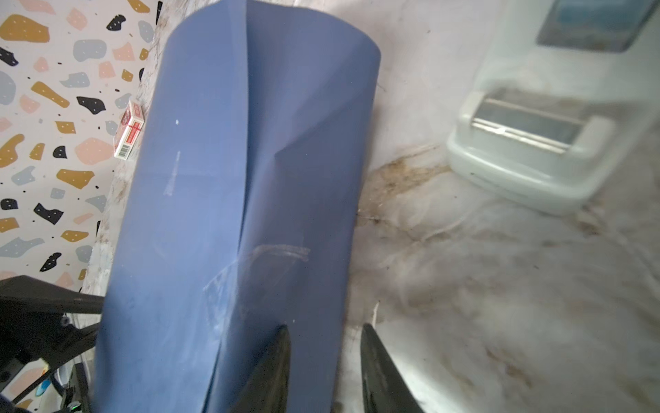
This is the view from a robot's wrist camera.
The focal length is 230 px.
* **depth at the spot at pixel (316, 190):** 0.105 m
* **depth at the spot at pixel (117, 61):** 0.511 m
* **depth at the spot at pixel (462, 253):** 0.108 m
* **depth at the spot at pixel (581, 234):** 0.087 m
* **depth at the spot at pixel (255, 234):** 0.086 m
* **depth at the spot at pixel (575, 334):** 0.084 m
